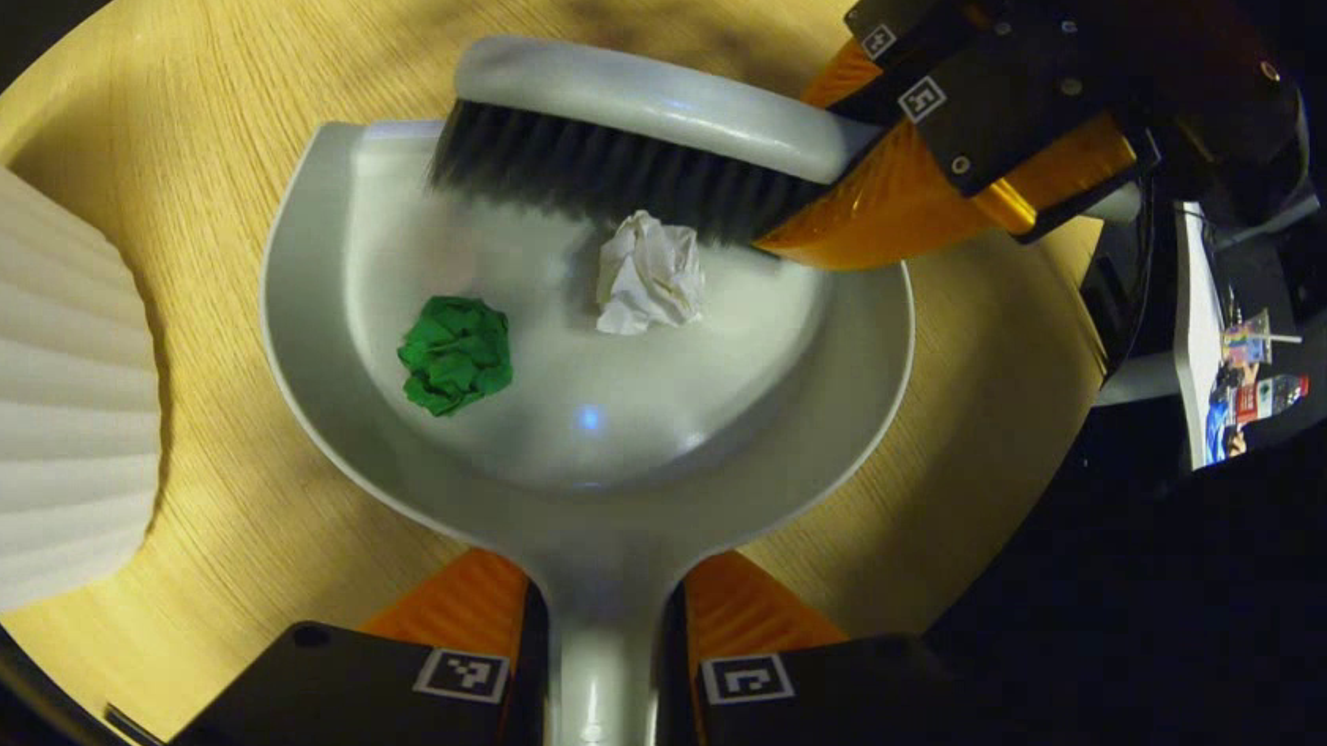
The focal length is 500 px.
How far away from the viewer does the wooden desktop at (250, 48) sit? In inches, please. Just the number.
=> 7
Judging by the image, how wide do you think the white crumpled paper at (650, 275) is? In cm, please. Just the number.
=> 3
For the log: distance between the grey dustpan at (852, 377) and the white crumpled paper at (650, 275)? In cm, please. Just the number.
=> 8
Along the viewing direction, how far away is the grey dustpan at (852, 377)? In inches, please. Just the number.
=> 6
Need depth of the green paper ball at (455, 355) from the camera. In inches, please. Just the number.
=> 6
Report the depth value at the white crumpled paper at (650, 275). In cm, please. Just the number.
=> 16
